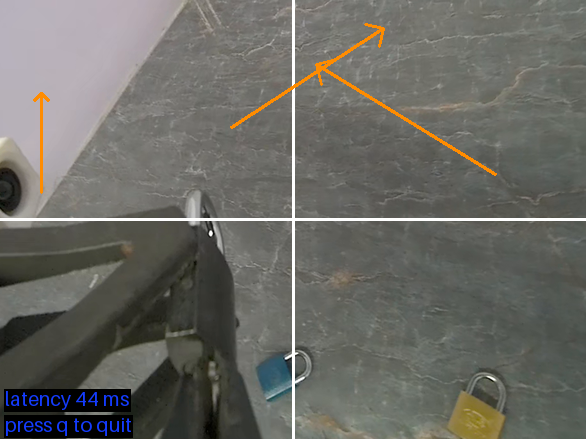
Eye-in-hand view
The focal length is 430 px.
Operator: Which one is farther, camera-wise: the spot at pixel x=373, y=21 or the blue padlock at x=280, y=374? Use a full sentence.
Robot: Between the spot at pixel x=373, y=21 and the blue padlock at x=280, y=374, the more distant from the lens is the spot at pixel x=373, y=21.
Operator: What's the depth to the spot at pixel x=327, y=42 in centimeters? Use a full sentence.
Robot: By my estimate, the spot at pixel x=327, y=42 is 51.2 cm from the camera.
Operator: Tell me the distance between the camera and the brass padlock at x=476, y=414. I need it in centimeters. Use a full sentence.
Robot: From where the picture was taken, the brass padlock at x=476, y=414 is about 31.2 cm away.
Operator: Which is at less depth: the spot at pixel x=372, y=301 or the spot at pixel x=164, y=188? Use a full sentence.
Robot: Out of the spot at pixel x=372, y=301 and the spot at pixel x=164, y=188, closest to the camera is the spot at pixel x=372, y=301.
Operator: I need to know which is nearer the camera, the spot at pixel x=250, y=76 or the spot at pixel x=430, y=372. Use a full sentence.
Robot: Between the spot at pixel x=250, y=76 and the spot at pixel x=430, y=372, the lens is nearest to the spot at pixel x=430, y=372.
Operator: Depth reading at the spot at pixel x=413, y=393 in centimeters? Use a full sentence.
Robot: From where the picture was taken, the spot at pixel x=413, y=393 is about 33.6 cm away.
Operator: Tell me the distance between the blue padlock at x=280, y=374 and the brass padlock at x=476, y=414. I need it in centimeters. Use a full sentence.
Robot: The actual distance between the blue padlock at x=280, y=374 and the brass padlock at x=476, y=414 is close to 12.8 cm.
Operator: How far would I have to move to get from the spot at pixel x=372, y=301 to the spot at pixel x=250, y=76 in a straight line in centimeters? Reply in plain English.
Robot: Straight-line distance, the spot at pixel x=372, y=301 to the spot at pixel x=250, y=76: 29.9 cm.
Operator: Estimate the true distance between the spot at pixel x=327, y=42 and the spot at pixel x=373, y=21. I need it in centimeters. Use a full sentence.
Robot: A straight line from the spot at pixel x=327, y=42 to the spot at pixel x=373, y=21 would be 5.5 cm long.
